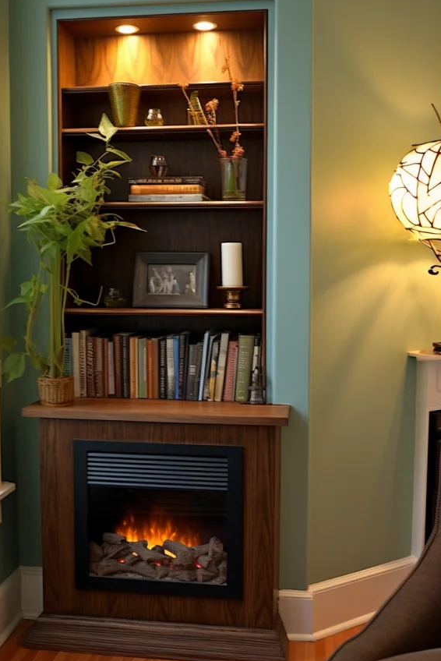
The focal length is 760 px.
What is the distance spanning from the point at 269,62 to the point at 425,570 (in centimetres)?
180

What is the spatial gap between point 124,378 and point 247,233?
0.76m

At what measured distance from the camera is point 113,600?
2.73 meters

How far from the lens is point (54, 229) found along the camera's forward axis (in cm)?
259

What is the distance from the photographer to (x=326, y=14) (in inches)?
108

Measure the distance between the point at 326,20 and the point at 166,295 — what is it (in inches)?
45.8

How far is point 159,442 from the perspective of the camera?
2.67 m

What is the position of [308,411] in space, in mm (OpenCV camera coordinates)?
(319, 296, 2763)

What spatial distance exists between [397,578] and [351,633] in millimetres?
318

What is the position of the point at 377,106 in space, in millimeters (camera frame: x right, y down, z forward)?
(581, -830, 2844)

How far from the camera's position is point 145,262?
3.04m

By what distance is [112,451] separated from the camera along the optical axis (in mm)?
2696

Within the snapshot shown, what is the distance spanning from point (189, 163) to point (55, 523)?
4.91 ft

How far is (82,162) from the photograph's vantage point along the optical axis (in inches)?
105

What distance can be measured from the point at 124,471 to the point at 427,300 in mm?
1339

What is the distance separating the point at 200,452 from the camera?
265cm

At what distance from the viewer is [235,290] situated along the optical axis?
2.93 m

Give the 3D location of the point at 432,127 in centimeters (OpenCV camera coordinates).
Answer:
(80, -77, 291)
